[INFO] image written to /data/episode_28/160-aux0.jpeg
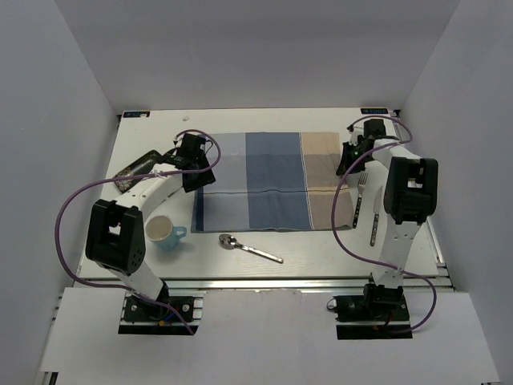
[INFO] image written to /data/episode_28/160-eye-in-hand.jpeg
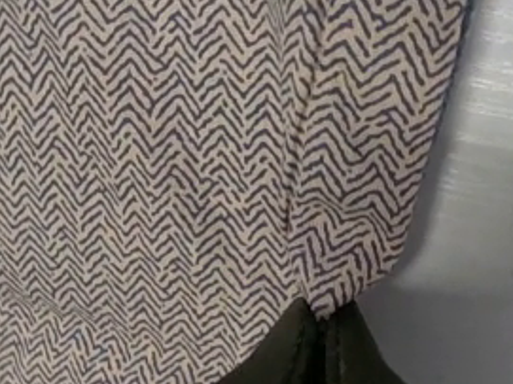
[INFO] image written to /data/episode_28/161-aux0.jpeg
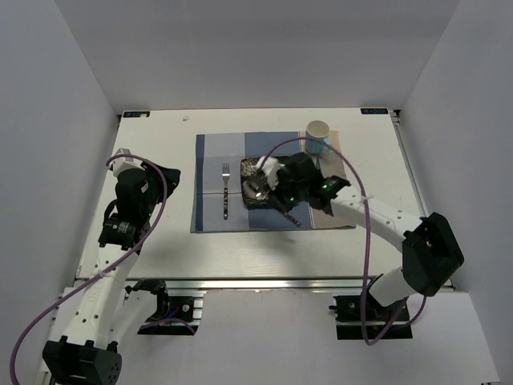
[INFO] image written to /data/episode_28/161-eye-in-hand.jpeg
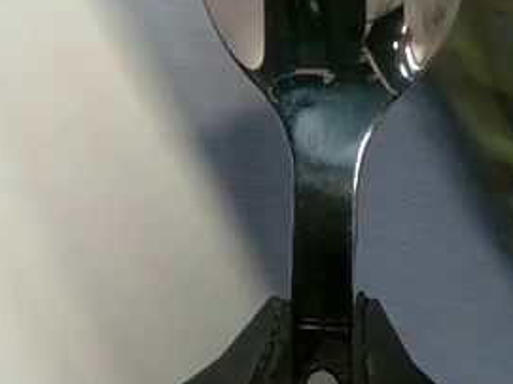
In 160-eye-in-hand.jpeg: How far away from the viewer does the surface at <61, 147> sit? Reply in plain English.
The surface at <61, 147> appears at a camera distance of 0.16 meters.
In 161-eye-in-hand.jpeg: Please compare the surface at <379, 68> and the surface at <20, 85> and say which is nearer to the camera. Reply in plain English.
In the comparison between the surface at <379, 68> and the surface at <20, 85>, the closer to the camera is the surface at <379, 68>.
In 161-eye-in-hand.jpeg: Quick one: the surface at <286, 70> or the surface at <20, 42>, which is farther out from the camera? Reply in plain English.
Of the surface at <20, 42> and the surface at <286, 70>, the one with the larger depth is the surface at <20, 42>.
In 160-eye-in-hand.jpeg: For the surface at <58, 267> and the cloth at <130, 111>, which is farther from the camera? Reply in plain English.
Between the cloth at <130, 111> and the surface at <58, 267>, the one that lies farther from the camera is the surface at <58, 267>.
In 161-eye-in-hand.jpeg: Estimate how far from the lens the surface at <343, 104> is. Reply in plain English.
The camera is separated from the surface at <343, 104> by 0.12 meters.
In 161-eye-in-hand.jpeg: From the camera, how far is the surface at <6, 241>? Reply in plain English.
The z-distance from the camera to the surface at <6, 241> is 0.28 meters.
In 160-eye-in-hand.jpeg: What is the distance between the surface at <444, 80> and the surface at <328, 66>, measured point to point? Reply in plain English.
The distance from the surface at <444, 80> to the surface at <328, 66> is 0.02 meters.
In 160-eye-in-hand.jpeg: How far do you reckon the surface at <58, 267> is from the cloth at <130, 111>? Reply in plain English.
The estimated distance from the cloth at <130, 111> to the surface at <58, 267> is 0.05 meters.
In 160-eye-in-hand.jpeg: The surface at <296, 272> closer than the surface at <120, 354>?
Yes.
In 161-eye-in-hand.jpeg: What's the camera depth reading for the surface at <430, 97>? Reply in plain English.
The surface at <430, 97> sits 0.25 meters from the camera.
